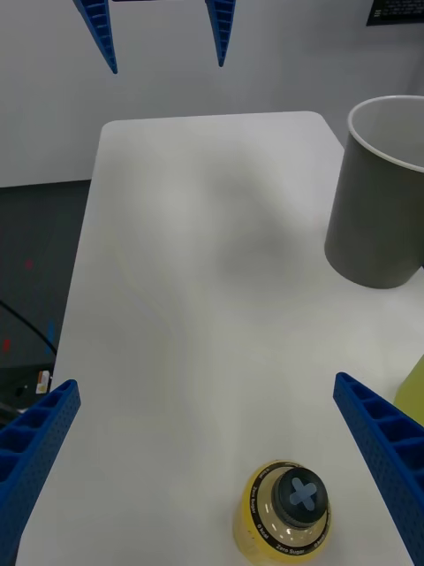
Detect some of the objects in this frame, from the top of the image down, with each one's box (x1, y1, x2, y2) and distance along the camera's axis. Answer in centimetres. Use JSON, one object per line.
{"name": "gray cup", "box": [325, 96, 424, 288], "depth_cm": 48.8}
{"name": "yellow bottle", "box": [233, 461, 331, 566], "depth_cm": 19.9}

